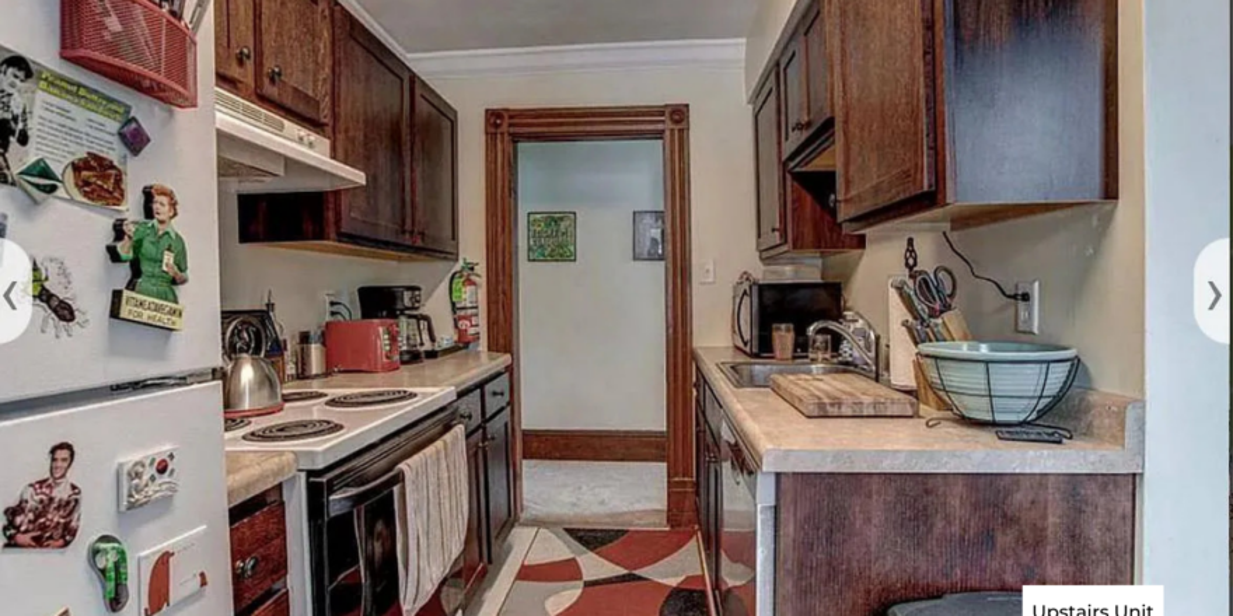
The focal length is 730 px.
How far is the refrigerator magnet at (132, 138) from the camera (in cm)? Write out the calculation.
Endpoints: (123, 122), (144, 150)
Actual size ≈ 4.1 cm
Size in the image = √((144 - 123)² + (150 - 122)²) = 35 px
Depth = focal length × actual size / size in the image = 730 × 4.1 / 35 = 85.5 cm
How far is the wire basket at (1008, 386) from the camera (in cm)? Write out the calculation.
Endpoints: (919, 364), (1079, 366)
Actual size ≈ 30.0 cm
Size in the image = √((1079 - 919)² + (366 - 364)²) = 160 px
Depth = focal length × actual size / size in the image = 730 × 30.0 / 160 = 136.9 cm
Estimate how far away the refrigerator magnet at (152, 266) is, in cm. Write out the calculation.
Endpoints: (148, 185), (153, 327)
Actual size ≈ 17.4 cm
Size in the image = √((153 - 148)² + (327 - 185)²) = 142 px
Depth = focal length × actual size / size in the image = 730 × 17.4 / 142 = 89.5 cm
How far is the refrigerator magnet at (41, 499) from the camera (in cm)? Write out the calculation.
Endpoints: (57, 442), (57, 549)
Actual size ≈ 10.9 cm
Size in the image = 549 - 442 = 107 px
Depth = focal length × actual size / size in the image = 730 × 10.9 / 107 = 74.4 cm
